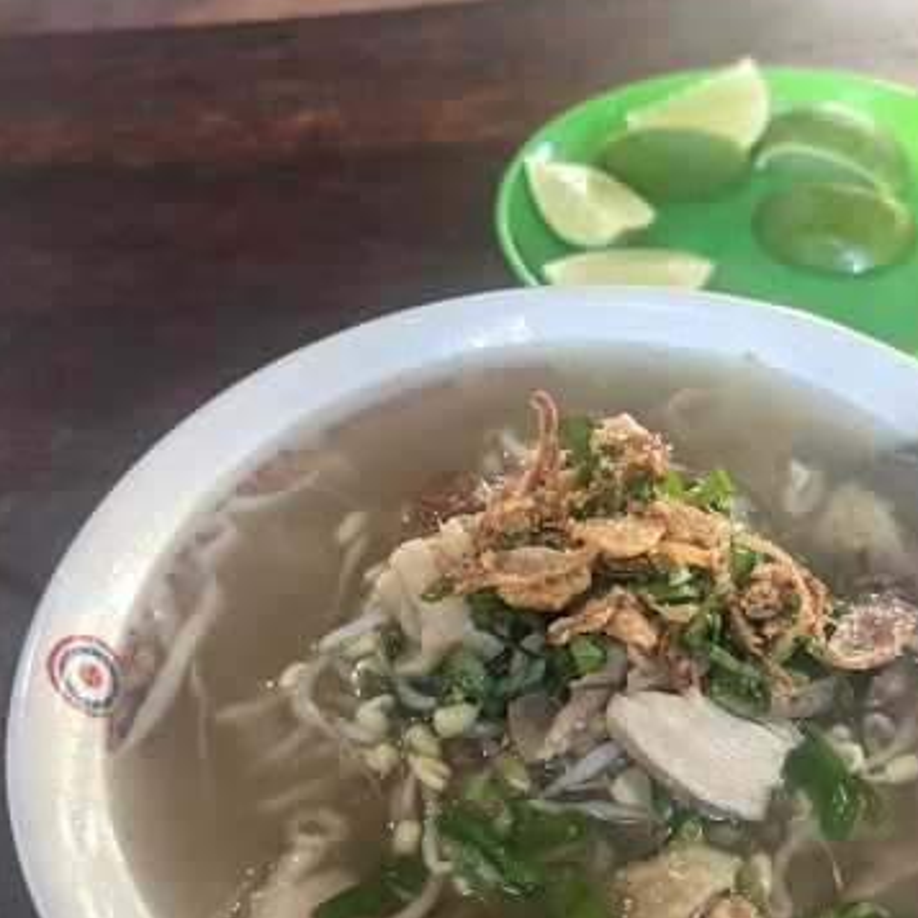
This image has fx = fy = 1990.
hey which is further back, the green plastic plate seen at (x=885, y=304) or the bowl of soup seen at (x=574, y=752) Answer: the green plastic plate
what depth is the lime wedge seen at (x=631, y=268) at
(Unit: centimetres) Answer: Its depth is about 43.4 centimetres.
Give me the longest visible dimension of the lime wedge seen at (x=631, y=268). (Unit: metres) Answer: Roughly 0.037 metres at its longest.
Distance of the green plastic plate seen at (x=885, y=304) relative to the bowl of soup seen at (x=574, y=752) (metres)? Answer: Roughly 0.161 metres.
